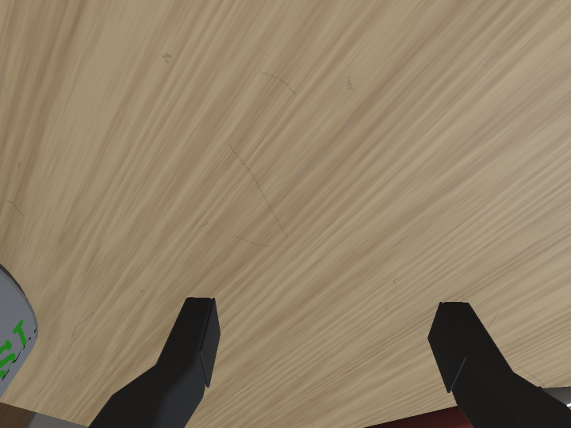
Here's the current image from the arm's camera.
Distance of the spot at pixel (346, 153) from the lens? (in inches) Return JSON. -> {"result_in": 3.0}
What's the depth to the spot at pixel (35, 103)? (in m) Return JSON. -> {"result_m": 0.070}
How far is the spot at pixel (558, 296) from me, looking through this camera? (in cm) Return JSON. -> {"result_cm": 10.2}
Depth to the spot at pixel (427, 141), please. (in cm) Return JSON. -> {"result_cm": 7.4}
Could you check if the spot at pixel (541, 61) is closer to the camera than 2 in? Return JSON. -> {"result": false}
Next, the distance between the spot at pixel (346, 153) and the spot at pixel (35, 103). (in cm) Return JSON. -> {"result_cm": 6.4}
